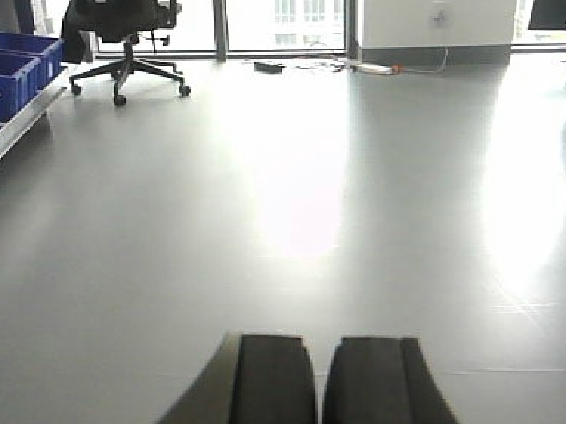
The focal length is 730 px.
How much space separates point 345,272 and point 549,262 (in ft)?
1.91

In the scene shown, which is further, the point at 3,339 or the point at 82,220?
the point at 82,220

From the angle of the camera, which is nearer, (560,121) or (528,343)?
(528,343)

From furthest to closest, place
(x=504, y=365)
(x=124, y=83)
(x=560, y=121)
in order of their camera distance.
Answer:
(x=124, y=83) → (x=560, y=121) → (x=504, y=365)

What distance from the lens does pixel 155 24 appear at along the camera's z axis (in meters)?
3.74

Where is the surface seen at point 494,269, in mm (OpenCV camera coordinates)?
(589, 160, 2026)

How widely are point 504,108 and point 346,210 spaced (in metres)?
1.38

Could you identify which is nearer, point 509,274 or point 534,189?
point 509,274

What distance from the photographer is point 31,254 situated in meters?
2.17

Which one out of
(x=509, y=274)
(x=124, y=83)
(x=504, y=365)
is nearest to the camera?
(x=504, y=365)

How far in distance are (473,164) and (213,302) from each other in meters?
1.32

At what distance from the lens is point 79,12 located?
370.6 cm

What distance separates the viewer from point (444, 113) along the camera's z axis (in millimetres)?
3385

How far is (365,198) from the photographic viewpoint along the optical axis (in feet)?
8.21

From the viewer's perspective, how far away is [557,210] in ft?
7.77

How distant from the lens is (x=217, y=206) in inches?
97.57

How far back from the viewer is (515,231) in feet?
7.39

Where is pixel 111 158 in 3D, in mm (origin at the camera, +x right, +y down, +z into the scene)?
(-678, -211, 2920)

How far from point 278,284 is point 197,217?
0.52 metres

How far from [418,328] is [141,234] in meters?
0.96

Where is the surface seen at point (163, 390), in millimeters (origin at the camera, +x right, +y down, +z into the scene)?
(-256, 384, 1571)

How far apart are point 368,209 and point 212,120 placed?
1183mm

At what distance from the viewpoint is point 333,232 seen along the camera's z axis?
7.463 ft
